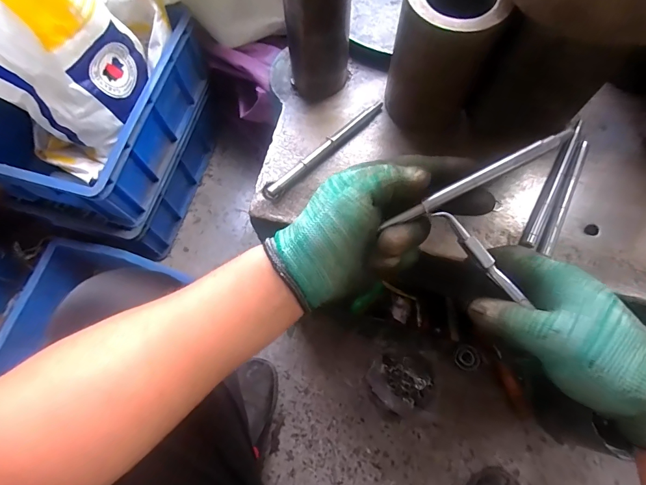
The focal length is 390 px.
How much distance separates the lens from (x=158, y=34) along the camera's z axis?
2.227 feet

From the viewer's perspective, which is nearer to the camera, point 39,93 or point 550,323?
point 550,323

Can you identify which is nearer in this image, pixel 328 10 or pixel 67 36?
pixel 328 10

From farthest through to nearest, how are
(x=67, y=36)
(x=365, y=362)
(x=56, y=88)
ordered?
(x=365, y=362) > (x=56, y=88) > (x=67, y=36)

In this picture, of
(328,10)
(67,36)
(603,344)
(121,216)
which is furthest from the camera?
(121,216)

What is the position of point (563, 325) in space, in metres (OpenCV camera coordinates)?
(0.151, 0.052, 0.243)

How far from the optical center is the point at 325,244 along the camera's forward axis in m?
0.268

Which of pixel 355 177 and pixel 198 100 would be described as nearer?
pixel 355 177

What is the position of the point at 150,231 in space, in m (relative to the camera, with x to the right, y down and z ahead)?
(-0.338, -0.022, 0.756)

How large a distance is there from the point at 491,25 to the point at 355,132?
163 mm

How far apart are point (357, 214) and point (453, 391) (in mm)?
622

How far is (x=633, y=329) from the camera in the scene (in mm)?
238

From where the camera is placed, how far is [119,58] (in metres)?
0.663

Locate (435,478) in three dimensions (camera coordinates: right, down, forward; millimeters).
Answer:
(205, 431, 707)

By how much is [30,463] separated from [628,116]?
2.028 feet

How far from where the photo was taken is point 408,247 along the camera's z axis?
290 millimetres

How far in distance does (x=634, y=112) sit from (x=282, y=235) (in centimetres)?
42.9

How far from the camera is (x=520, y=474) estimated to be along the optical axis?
0.707 meters

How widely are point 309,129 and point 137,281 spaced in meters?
0.243

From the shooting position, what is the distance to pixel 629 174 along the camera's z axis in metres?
0.400

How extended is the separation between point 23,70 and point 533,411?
1.026 m

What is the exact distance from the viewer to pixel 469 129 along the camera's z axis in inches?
17.04

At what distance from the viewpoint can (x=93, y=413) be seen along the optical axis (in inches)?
9.83
